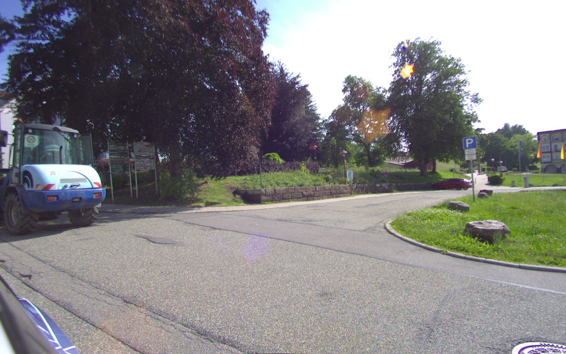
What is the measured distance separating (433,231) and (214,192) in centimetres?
1159

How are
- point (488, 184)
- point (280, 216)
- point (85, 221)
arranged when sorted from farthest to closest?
point (488, 184), point (280, 216), point (85, 221)

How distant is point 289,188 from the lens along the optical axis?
16.8 meters

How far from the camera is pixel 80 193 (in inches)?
278

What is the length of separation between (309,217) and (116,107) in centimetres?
1023

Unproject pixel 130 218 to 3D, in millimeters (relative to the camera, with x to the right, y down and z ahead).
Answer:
(-4960, 1390, 9843)

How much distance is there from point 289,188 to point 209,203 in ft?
16.2

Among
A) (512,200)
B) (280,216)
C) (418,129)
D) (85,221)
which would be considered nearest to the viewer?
(85,221)

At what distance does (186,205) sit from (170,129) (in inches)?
138

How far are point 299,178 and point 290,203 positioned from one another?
211 inches

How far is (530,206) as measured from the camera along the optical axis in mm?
10667

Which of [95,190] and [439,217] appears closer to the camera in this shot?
[95,190]

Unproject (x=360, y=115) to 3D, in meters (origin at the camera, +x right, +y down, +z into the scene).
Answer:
(19.92, -14.35, 71.58)

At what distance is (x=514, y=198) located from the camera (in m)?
14.0

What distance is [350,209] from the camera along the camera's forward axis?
12.4 metres

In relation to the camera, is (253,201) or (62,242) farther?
(253,201)

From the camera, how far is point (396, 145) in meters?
40.5

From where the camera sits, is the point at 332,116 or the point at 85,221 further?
the point at 332,116

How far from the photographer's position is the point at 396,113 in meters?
38.6

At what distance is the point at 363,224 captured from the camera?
849 cm

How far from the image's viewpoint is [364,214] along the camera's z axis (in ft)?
33.7

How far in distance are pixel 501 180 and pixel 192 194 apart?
159ft

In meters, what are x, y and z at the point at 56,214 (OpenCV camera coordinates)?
(-5.70, 0.96, 7.54)
